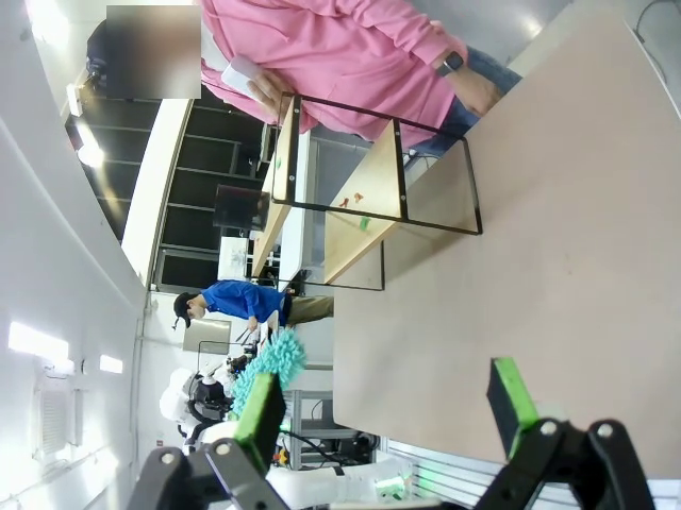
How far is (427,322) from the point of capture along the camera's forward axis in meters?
0.756

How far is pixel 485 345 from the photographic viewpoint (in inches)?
22.88

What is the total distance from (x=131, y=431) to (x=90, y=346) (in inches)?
75.69

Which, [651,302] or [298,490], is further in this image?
[298,490]

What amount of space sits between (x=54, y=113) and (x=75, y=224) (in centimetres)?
99.6

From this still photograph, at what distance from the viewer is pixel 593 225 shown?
40.8 centimetres

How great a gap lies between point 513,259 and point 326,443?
210.2cm

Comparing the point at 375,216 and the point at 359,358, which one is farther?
the point at 359,358

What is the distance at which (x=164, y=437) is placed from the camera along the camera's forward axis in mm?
4514

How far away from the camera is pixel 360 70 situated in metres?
0.692

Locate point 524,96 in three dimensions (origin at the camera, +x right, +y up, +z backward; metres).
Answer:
(0.307, 0.277, -0.535)

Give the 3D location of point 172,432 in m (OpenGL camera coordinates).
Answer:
(-2.154, -2.220, -4.558)

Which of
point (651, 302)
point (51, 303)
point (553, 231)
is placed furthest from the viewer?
point (51, 303)

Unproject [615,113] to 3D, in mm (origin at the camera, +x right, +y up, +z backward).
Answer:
(354, 194, -369)

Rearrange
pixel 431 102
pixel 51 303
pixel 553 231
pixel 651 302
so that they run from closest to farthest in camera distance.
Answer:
pixel 651 302 → pixel 553 231 → pixel 431 102 → pixel 51 303

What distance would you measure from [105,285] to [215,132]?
3.423 meters

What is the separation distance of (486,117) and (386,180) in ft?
0.728

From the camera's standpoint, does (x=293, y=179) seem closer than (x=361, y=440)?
Yes

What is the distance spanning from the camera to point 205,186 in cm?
571.9

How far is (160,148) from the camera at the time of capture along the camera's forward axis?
5531 mm

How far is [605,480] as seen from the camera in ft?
0.222

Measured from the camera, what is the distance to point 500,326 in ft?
1.814

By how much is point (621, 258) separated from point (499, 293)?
8.80 inches
